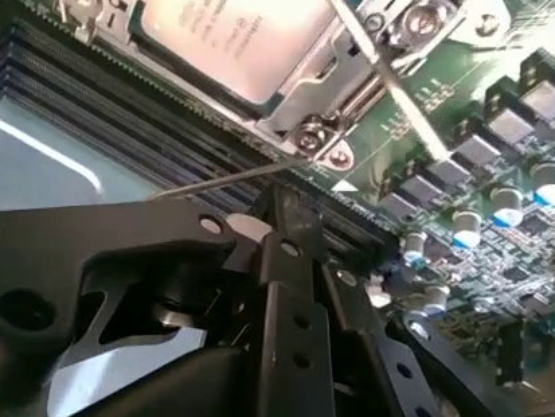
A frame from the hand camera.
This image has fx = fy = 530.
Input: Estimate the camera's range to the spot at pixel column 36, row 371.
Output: The spot at pixel column 36, row 371 sits about 6.5 cm away.
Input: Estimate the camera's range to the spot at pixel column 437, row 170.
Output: The spot at pixel column 437, row 170 sits about 14.4 cm away.
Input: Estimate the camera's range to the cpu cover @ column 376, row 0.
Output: The cpu cover @ column 376, row 0 sits about 11.3 cm away.
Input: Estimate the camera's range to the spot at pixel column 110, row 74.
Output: The spot at pixel column 110, row 74 sits about 15.7 cm away.
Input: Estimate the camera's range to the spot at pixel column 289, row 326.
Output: The spot at pixel column 289, row 326 sits about 8.7 cm away.
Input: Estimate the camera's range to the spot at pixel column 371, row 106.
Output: The spot at pixel column 371, row 106 sits about 13.8 cm away.
